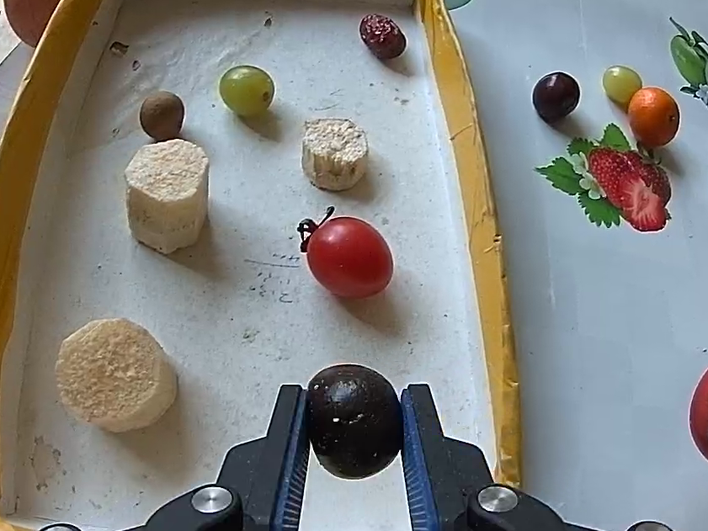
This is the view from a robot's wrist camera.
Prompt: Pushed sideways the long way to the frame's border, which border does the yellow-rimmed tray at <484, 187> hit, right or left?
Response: left

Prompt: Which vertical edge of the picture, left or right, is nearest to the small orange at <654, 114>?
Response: right

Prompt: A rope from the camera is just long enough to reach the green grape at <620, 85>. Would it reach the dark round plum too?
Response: yes

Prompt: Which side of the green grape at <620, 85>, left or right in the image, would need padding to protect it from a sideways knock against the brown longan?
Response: left

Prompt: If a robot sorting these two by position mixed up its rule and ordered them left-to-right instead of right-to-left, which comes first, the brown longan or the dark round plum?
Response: the brown longan

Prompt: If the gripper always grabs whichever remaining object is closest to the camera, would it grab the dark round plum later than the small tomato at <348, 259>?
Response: no

